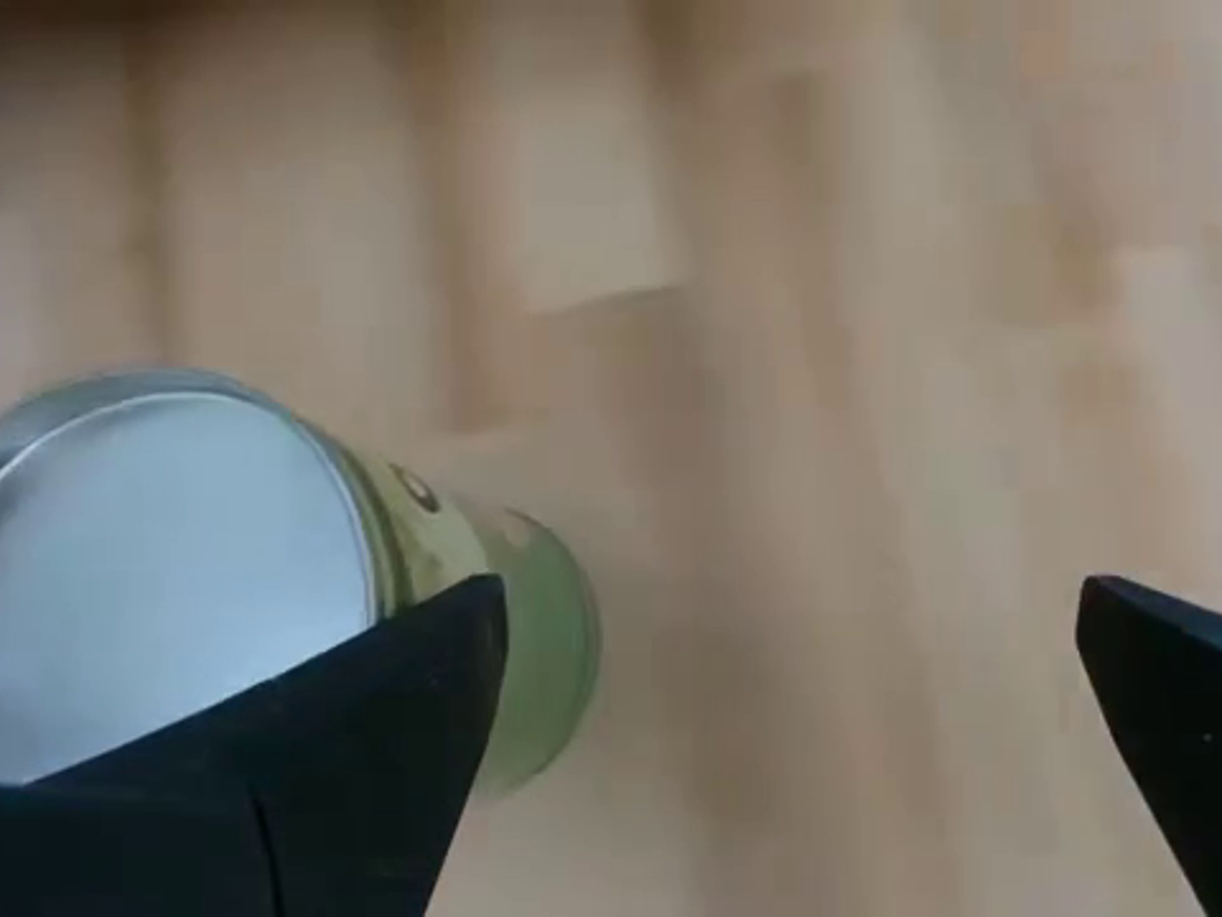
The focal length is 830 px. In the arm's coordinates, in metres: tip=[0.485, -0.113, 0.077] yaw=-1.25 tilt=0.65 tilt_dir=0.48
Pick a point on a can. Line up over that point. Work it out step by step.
Can: at (169, 543)
Spot straight below the gripper: (816, 643)
Error right in the image ≈ -0.078 m
Error up in the image ≈ 0.007 m
Image right, in the arm's axes = (cos(yaw), sin(yaw)) = (cos(-1.25), sin(-1.25)) = (0.315, -0.949)
Image up, in the arm's axes = (-sin(yaw), cos(yaw)) = (0.949, 0.315)
Move = error right × image right + error up × image up = -0.078 × (0.315, -0.949) + 0.007 × (0.949, 0.315) = (-0.018, 0.076) m
Target = tip + move = (0.485, -0.113) + (-0.018, 0.076) = (0.467, -0.037) m
Distance to move = √((-0.018)² + 0.076²) = 0.078 m
Lined up to begin with (within 0.02 m)? 0.078 ≥ 0.02, so no
